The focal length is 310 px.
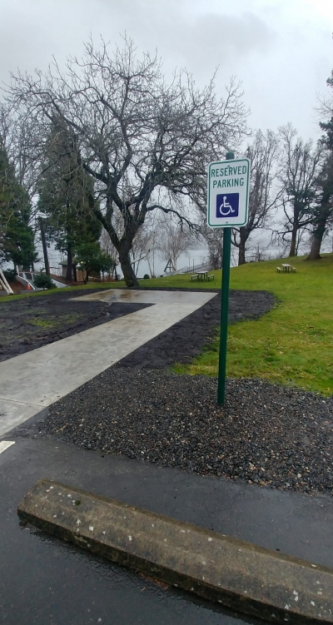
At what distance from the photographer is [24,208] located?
456 inches

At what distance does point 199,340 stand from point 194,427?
308cm

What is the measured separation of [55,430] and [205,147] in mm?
11951

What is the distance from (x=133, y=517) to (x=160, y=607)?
445 millimetres

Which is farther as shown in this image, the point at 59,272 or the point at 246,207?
the point at 59,272

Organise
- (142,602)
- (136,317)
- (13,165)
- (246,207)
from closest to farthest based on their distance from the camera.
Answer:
(142,602) → (246,207) → (136,317) → (13,165)

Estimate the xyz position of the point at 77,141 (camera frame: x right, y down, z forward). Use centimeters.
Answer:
(-314, -602, 1082)

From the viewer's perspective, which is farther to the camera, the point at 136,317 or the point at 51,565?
the point at 136,317

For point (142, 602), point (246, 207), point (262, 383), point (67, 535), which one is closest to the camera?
point (142, 602)

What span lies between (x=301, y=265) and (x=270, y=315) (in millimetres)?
20000

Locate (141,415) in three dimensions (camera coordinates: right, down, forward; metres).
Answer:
(-0.25, 1.02, 3.04)

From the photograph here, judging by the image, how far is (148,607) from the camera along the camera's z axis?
1436mm

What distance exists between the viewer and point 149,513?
1859 mm

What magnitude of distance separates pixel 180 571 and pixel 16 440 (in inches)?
73.7

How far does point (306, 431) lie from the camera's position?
9.12 ft

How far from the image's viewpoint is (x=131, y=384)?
3801 mm

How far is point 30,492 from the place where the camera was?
6.62 ft

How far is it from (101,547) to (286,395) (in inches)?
98.7

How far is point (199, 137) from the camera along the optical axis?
1166cm

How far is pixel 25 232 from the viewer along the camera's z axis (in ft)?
82.6

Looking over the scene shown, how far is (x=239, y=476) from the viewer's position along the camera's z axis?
7.41 feet

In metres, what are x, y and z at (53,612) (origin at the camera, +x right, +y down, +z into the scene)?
(-0.52, 1.38, 1.42)

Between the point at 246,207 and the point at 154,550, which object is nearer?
the point at 154,550
